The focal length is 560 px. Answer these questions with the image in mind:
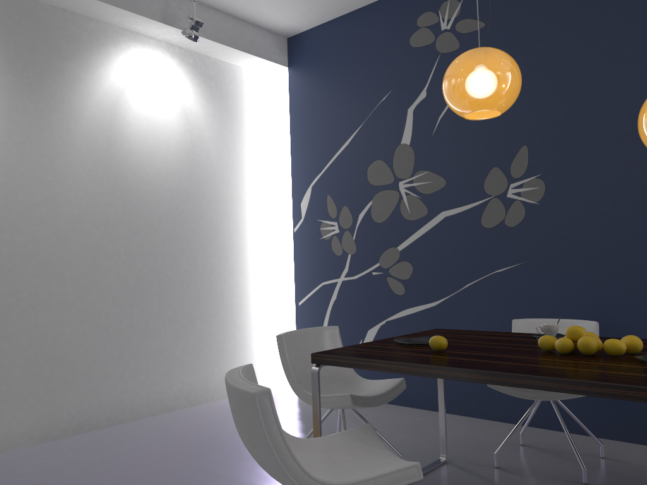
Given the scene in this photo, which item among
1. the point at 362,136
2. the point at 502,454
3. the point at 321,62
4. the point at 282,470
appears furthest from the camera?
the point at 321,62

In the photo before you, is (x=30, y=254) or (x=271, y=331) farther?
(x=271, y=331)

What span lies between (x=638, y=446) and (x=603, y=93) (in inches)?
89.0

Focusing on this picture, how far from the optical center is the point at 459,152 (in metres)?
4.37

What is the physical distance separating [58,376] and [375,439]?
285 centimetres

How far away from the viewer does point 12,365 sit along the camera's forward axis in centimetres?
384

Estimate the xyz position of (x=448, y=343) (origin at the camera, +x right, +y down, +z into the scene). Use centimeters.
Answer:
(61, 49, 271)

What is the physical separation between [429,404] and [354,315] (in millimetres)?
1016

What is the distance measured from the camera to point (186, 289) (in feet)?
16.2

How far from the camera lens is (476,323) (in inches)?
167

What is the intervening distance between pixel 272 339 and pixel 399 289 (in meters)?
1.61

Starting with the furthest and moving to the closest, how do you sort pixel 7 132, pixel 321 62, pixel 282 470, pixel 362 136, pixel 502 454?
pixel 321 62 > pixel 362 136 > pixel 7 132 > pixel 502 454 > pixel 282 470

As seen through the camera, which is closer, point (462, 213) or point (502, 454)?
point (502, 454)

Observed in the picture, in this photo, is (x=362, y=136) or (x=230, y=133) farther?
(x=230, y=133)

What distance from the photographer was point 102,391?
4307 millimetres

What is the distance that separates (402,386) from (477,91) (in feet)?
5.47

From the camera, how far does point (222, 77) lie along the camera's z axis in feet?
17.6

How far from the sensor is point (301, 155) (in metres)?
5.49

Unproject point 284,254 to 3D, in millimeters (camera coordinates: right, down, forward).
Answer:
(-407, 122, 5868)

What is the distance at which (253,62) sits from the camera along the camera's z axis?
547 centimetres

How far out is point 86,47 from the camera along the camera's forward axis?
4.37 m

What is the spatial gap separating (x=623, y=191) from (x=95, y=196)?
3.78 metres

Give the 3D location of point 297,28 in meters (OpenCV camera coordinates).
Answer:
(-0.25, -2.07, 5.41)
